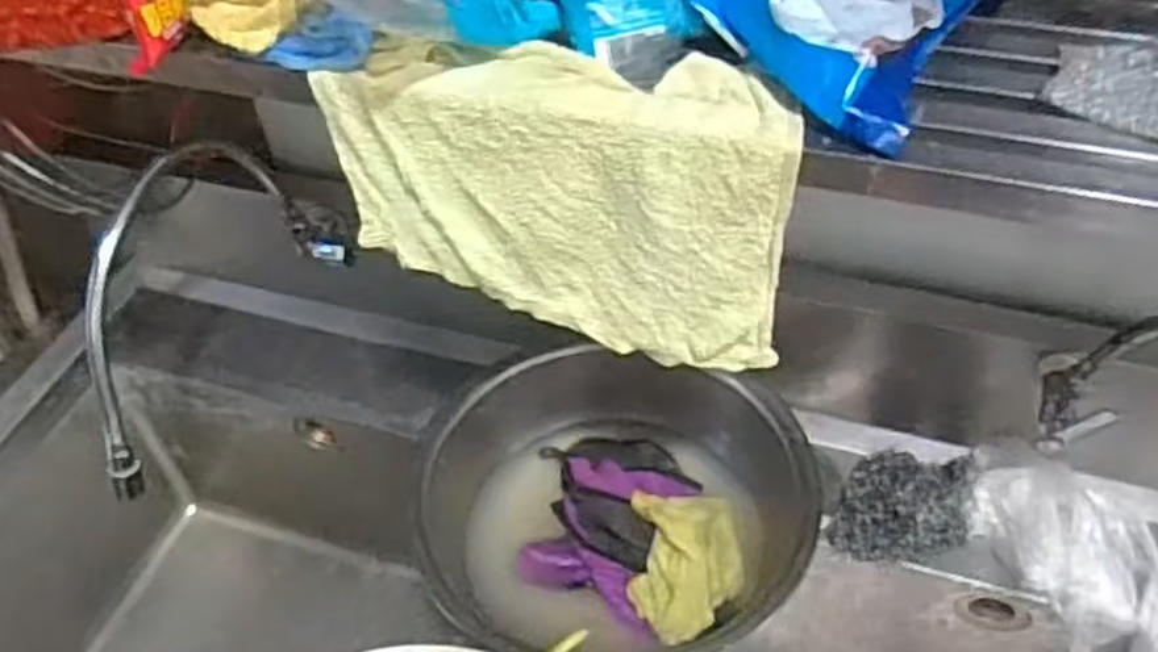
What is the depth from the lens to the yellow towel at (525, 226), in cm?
61.6
